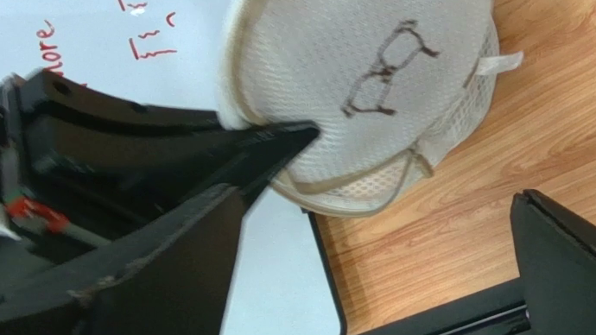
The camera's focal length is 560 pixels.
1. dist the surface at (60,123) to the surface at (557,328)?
18.1 centimeters
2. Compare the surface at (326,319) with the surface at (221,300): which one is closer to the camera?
The surface at (221,300)
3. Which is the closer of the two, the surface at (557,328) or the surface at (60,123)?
The surface at (557,328)
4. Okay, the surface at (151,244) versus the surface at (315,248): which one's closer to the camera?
The surface at (151,244)
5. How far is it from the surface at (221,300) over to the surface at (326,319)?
34.7 centimeters
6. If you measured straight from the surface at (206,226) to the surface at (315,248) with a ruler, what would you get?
35.5 centimeters
